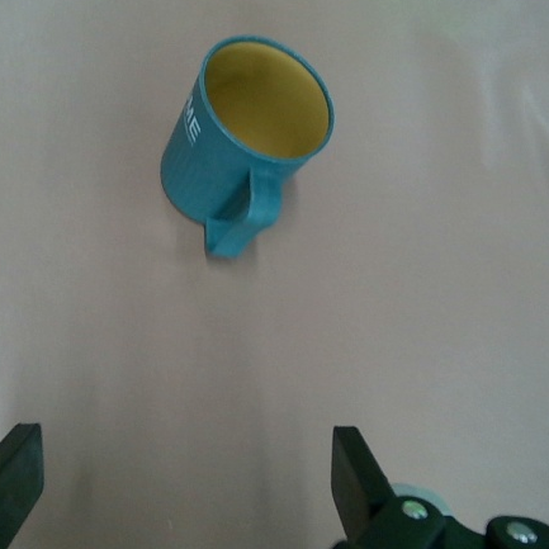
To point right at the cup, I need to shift 3.4 centimeters to the right and 13.4 centimeters up.
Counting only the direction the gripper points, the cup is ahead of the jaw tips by 16.3 centimeters.
